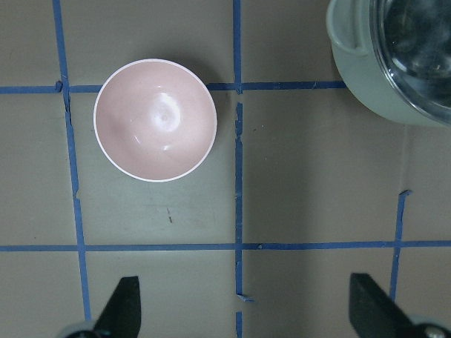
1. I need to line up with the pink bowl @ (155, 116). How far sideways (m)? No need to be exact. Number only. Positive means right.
-0.10
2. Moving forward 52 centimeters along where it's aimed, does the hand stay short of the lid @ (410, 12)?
no
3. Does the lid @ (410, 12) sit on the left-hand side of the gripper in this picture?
no
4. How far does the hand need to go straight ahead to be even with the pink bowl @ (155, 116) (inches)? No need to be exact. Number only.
13
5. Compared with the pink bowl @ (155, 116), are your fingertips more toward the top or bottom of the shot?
bottom
